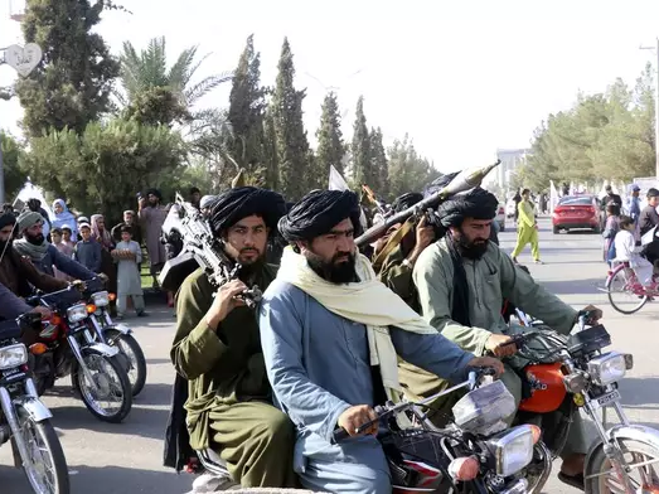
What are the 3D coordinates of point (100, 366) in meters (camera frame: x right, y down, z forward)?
(-1.92, 1.00, 6.79)

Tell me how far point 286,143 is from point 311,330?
30957 millimetres

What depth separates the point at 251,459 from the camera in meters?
3.14

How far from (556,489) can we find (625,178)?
46405 mm

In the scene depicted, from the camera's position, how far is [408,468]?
118 inches

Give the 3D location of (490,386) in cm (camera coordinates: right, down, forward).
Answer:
(57, 49, 288)

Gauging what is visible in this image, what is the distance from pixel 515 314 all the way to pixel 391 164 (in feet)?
230

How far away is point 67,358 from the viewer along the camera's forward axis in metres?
7.04

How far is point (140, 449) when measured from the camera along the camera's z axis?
6.03 m

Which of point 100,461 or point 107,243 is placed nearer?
point 100,461

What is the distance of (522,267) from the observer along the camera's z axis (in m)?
5.08

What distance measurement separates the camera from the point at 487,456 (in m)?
2.78

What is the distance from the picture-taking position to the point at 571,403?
4.09 m

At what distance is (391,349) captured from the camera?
331 cm

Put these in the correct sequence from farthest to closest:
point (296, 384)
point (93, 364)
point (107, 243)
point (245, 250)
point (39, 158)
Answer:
point (39, 158) → point (107, 243) → point (93, 364) → point (245, 250) → point (296, 384)

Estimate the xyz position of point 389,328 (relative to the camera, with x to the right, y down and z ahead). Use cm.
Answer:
(25, 34, 341)

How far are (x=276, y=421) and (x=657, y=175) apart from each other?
4269 cm

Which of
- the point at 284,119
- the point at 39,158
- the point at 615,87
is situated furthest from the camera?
the point at 615,87

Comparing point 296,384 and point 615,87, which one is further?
point 615,87

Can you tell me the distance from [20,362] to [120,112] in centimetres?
1765

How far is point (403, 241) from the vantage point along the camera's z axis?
5.79 m

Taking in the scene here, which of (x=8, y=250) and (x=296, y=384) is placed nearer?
(x=296, y=384)

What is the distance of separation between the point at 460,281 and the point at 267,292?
5.12 ft
